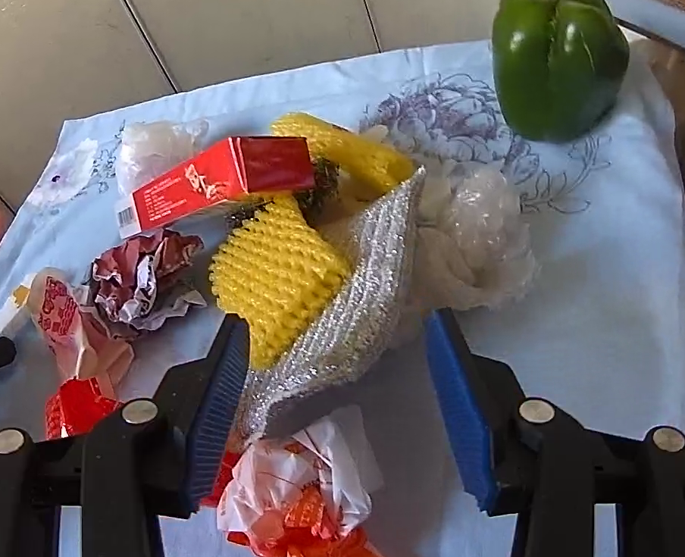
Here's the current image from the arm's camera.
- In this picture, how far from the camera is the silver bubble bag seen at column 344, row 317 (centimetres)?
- Approx. 15.8 centimetres
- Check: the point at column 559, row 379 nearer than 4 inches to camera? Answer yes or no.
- No
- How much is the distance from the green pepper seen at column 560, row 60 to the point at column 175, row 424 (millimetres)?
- Approx. 216 millimetres
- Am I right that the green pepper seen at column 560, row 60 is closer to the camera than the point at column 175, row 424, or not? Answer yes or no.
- No
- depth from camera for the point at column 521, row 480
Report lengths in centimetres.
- Approx. 7.0 centimetres
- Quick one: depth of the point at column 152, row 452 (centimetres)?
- Approx. 7.5 centimetres
